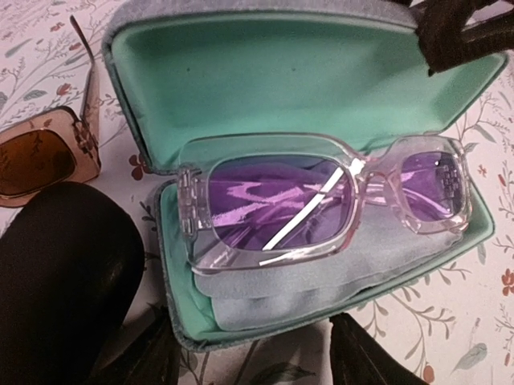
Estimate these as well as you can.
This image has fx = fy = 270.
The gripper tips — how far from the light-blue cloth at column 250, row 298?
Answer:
0.014 metres
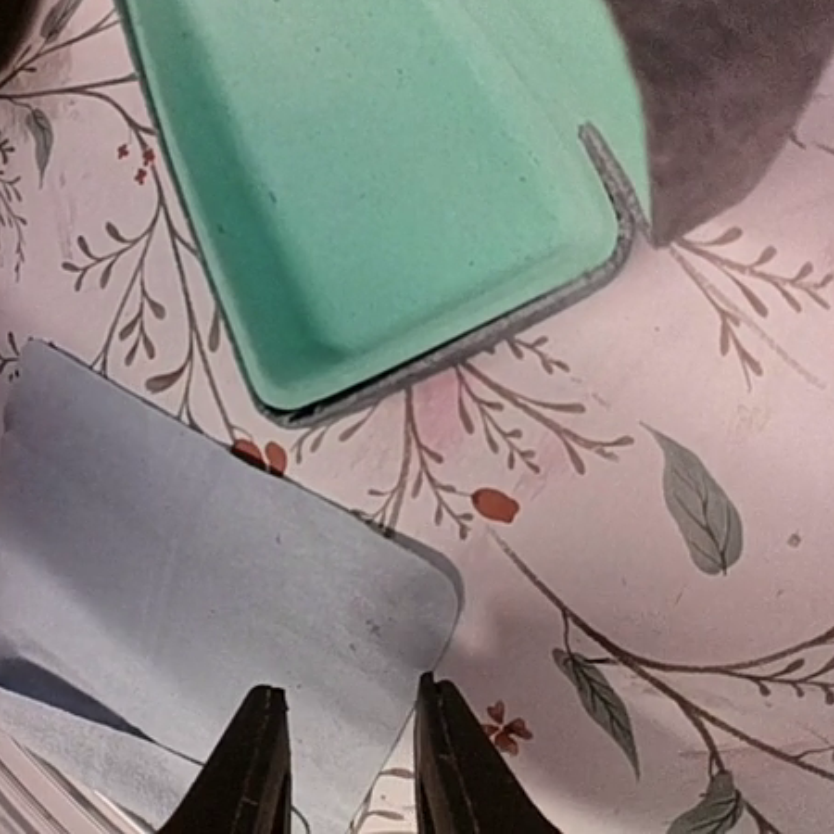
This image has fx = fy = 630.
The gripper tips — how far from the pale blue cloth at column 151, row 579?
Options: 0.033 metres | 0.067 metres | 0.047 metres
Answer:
0.067 metres
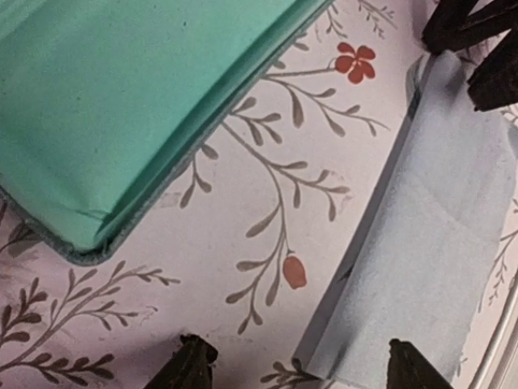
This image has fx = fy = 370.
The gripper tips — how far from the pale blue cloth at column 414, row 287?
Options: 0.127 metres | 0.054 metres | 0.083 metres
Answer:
0.054 metres
